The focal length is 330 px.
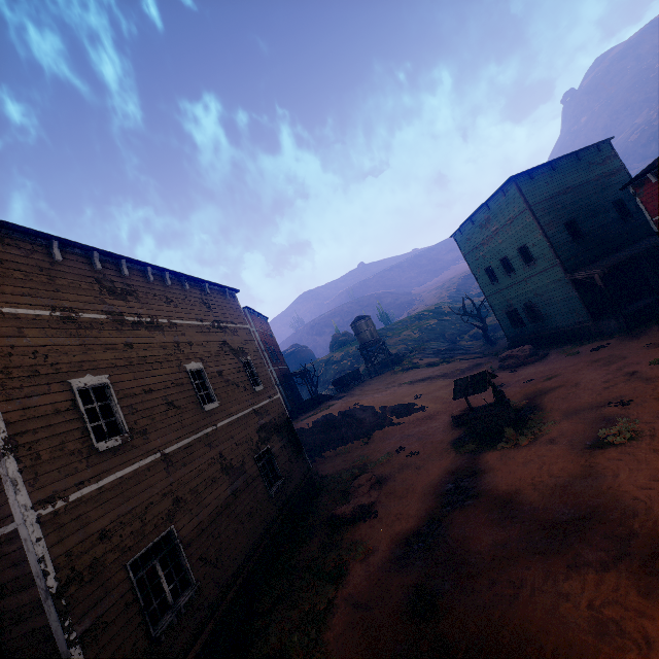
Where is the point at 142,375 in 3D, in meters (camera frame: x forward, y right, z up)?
(9.29, -5.27, -1.29)

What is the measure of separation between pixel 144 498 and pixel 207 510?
2.14 metres

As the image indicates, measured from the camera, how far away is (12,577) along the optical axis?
217 inches

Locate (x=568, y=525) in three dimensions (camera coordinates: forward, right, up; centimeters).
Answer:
(698, 507, -416)

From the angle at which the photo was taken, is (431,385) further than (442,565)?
Yes

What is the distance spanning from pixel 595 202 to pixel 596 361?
12044mm

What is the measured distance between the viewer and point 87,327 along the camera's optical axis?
27.2 feet

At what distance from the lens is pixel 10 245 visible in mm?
7453

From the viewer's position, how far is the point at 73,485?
641 cm

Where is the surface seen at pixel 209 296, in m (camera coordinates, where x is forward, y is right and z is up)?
(15.12, -5.51, 1.54)

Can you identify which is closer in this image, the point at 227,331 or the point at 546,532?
the point at 546,532

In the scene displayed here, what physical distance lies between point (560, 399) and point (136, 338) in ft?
51.7

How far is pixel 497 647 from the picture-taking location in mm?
5293

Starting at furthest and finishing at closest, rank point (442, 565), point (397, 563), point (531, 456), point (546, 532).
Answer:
1. point (531, 456)
2. point (397, 563)
3. point (442, 565)
4. point (546, 532)

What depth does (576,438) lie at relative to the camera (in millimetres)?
10031

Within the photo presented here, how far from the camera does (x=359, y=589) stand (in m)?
8.06

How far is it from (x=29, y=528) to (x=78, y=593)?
4.73 feet

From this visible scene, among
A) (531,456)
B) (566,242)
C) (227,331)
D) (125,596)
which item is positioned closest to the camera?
(125,596)

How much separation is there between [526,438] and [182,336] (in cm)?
1266

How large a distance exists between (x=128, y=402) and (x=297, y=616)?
681 centimetres

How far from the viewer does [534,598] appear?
5.78m

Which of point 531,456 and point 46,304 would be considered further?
point 531,456

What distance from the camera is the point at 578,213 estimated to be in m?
21.0
